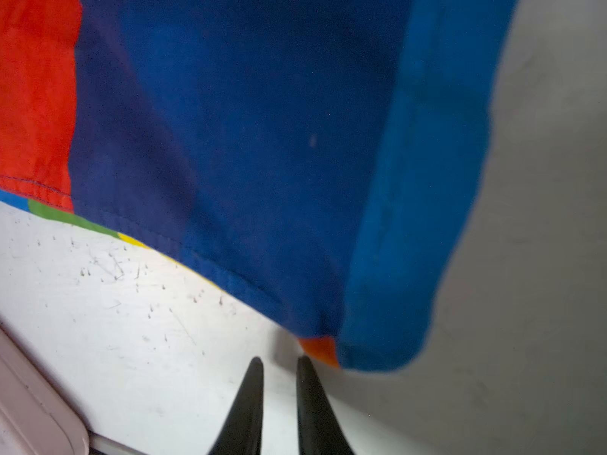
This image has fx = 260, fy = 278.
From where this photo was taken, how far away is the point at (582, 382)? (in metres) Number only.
0.071

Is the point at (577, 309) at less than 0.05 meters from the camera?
no

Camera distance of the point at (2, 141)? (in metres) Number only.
0.111

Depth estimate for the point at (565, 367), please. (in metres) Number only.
0.071

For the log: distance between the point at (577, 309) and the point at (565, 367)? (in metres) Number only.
0.015

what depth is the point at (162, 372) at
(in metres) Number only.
0.129

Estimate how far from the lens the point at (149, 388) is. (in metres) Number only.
0.136

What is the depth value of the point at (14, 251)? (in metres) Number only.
0.156

